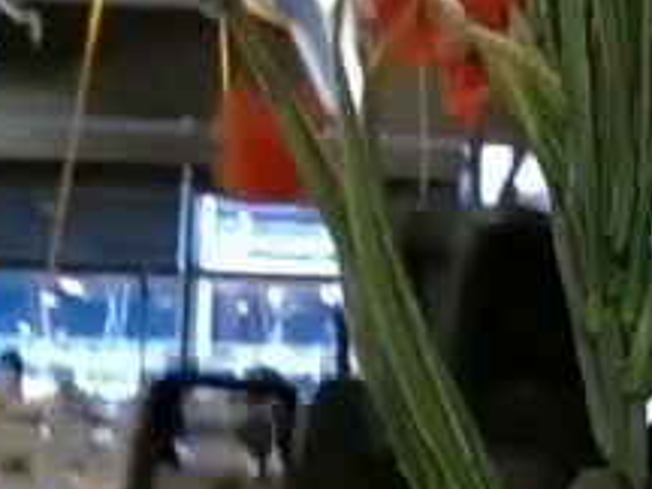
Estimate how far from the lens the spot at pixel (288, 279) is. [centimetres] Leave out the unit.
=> 457.0
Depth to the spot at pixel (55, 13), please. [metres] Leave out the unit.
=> 4.985
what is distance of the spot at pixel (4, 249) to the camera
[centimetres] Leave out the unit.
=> 486.9
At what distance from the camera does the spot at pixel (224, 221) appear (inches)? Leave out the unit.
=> 184.9
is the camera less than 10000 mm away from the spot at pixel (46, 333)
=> yes
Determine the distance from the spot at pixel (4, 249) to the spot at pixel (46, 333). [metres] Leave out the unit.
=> 0.451
